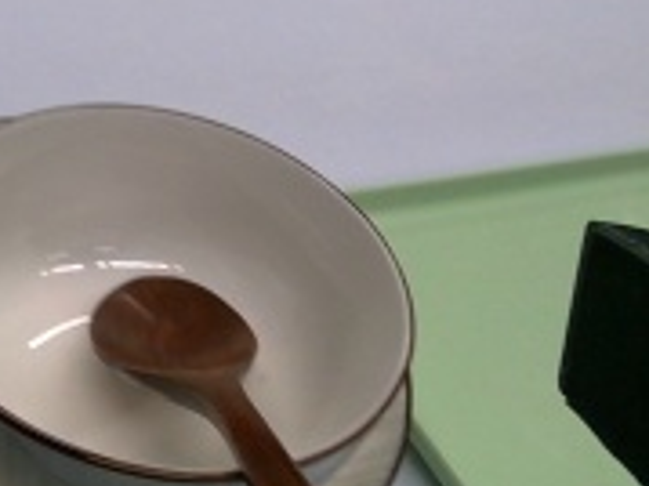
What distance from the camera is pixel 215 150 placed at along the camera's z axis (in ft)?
0.70

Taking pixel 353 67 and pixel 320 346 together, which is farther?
pixel 353 67

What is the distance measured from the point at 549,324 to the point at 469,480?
8.9 cm

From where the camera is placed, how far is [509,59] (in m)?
0.50

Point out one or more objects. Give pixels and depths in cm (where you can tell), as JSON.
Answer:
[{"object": "pale green tray", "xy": [567, 226]}, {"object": "brown wooden spoon", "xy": [179, 335], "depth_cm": 19.2}, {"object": "white bowl", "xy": [135, 204], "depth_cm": 21.4}]

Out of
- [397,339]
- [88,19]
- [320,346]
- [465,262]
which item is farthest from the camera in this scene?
[88,19]

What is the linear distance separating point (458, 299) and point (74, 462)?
0.20m

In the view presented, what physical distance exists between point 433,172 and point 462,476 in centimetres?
17.8

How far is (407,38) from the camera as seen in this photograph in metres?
0.49

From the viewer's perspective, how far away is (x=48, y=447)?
12.7cm

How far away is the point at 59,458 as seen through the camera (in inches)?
5.06

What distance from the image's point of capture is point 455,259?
0.33 m

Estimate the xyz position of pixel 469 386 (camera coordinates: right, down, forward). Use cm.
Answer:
(4.7, 4.8, 27.6)

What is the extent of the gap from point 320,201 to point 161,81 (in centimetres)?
18.8

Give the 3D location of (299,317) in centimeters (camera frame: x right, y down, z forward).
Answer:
(-0.7, 2.0, 21.1)

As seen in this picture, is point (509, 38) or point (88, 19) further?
point (509, 38)

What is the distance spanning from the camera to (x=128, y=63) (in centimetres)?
37.3

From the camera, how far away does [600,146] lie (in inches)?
17.60
